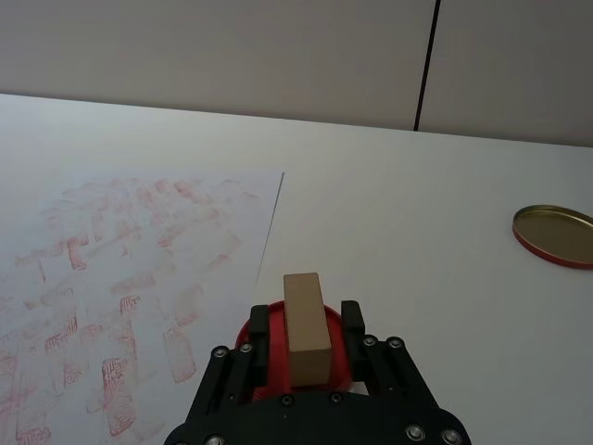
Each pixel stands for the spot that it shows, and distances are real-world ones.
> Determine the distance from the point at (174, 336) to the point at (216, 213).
Roughly 11.3 cm
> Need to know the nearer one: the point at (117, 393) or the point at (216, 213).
The point at (117, 393)
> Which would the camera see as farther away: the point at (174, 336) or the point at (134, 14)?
The point at (134, 14)
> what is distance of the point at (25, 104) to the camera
Roughly 48.8 cm
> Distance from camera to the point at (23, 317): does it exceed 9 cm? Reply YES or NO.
YES
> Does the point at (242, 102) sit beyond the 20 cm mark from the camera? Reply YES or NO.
YES
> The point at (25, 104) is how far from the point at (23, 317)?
Roughly 39.3 cm
